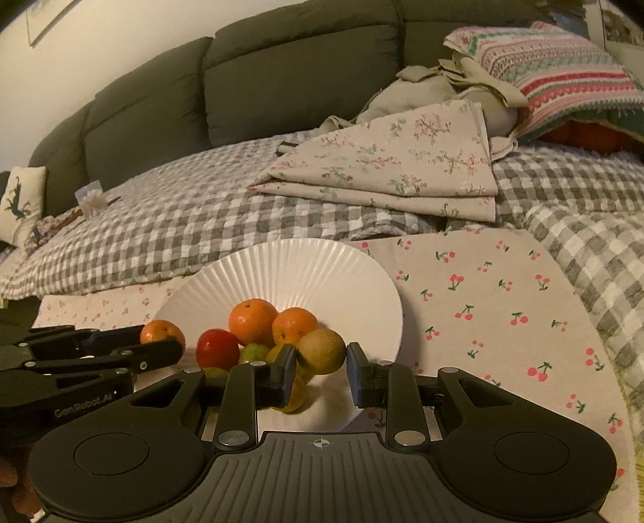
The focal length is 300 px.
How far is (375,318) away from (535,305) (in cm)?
12.6

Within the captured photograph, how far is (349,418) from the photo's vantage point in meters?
0.144

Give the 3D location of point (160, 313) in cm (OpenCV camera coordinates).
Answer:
(-15.2, 3.3, 25.1)

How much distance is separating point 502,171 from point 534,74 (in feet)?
0.671

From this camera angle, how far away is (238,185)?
1.379 ft

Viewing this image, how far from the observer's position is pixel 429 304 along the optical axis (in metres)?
0.236

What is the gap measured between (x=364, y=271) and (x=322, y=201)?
0.139 metres

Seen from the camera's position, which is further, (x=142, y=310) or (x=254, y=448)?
(x=142, y=310)

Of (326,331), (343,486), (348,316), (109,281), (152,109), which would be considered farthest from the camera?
(152,109)

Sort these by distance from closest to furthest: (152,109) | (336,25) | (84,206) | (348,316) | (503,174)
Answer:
(348,316) < (503,174) < (84,206) < (336,25) < (152,109)

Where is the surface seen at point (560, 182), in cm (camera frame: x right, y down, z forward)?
(30.3, -12.3, 28.1)

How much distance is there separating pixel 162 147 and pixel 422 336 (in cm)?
94.1

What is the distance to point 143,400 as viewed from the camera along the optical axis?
0.068 meters

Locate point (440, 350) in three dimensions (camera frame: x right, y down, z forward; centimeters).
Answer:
(8.5, 5.2, 20.2)

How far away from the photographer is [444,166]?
0.334 m

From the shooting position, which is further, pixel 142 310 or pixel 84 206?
pixel 84 206

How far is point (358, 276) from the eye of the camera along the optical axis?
0.790 ft

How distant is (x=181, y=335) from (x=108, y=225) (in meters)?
0.379

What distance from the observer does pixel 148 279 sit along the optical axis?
36.2cm

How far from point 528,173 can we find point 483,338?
0.249 meters

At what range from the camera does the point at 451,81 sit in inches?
17.06

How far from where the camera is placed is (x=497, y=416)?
0.193ft

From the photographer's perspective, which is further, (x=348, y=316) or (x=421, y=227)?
(x=421, y=227)
